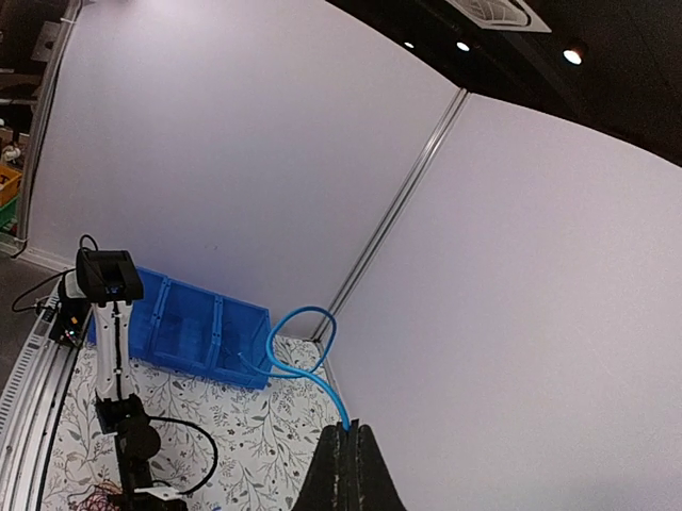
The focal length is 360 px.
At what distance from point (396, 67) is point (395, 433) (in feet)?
3.06

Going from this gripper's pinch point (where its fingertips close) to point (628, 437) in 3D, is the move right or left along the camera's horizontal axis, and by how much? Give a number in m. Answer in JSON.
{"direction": "right", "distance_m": 0.422}

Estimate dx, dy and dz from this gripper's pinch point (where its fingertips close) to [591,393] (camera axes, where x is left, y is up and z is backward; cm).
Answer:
(-39.5, -17.1, -36.1)

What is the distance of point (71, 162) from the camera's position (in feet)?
2.44

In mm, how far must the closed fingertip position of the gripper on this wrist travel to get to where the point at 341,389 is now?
1023

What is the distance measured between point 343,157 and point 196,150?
15.40 inches

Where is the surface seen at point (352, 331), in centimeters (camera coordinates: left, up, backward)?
(-3.0, -24.2, -110.2)

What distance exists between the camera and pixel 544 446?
0.49m

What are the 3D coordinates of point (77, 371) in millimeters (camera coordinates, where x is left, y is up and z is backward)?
(585, -260, -626)

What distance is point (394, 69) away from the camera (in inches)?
34.43

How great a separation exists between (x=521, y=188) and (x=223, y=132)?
713 millimetres

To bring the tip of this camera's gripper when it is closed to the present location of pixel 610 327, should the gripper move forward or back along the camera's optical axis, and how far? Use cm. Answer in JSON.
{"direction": "forward", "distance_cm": 37.1}

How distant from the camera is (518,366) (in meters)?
0.59

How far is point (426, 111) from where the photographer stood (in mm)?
959

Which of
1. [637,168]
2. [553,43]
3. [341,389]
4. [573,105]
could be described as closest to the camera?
[637,168]

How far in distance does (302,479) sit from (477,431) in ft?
1.32

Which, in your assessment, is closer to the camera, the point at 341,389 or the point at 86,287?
the point at 86,287

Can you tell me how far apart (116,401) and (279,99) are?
29.64 inches

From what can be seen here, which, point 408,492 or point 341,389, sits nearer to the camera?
point 408,492

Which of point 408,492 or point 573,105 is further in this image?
point 573,105

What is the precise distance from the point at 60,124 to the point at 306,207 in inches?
28.41

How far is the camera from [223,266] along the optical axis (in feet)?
3.40

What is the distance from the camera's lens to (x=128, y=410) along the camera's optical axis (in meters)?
0.50

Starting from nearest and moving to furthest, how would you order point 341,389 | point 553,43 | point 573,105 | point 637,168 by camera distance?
point 637,168 → point 341,389 → point 553,43 → point 573,105

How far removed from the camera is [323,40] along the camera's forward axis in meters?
0.79

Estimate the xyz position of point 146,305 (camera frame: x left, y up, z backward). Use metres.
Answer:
(0.553, -0.146, -0.917)

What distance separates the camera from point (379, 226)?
3.626ft
